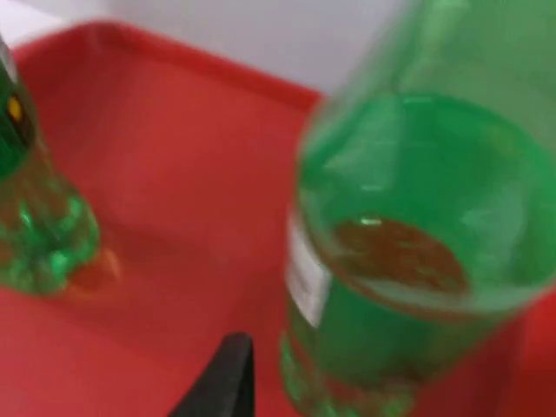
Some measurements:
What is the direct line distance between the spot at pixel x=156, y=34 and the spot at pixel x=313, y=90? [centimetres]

Looks like 11.2 centimetres.

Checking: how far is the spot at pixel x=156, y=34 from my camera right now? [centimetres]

34.7 centimetres from the camera.

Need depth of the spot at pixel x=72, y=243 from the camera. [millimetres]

Looks like 259 millimetres.

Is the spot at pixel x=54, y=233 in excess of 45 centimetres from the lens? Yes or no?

No.

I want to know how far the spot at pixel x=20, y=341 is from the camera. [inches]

Close to 9.8 inches.

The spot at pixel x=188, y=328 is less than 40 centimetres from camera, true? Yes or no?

Yes.

